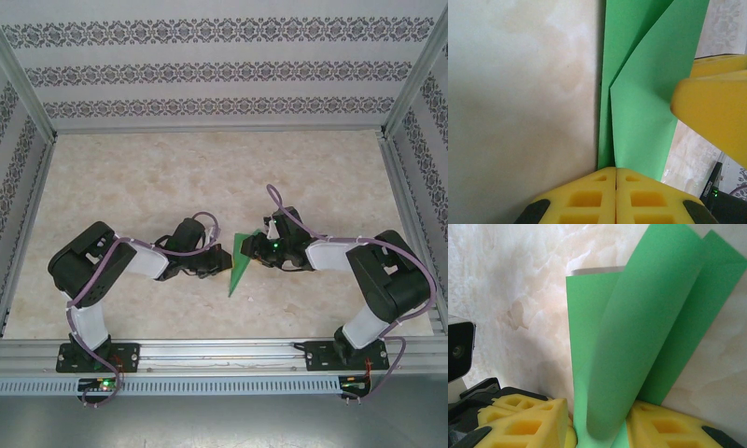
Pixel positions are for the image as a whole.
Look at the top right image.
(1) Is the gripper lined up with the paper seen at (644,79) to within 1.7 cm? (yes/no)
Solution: No.
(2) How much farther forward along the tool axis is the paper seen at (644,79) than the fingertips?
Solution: Around 21 mm forward.
